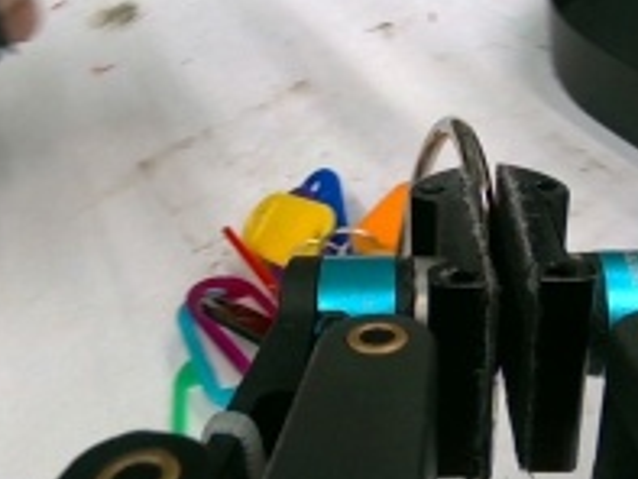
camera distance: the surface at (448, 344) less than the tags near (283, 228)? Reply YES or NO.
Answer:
YES
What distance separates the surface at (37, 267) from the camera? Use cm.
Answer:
25.8 cm
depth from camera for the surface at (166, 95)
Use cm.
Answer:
32.0 cm
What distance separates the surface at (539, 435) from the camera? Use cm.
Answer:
8.4 cm
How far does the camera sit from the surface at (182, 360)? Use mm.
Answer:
208 mm
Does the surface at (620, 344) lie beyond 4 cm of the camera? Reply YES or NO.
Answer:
YES
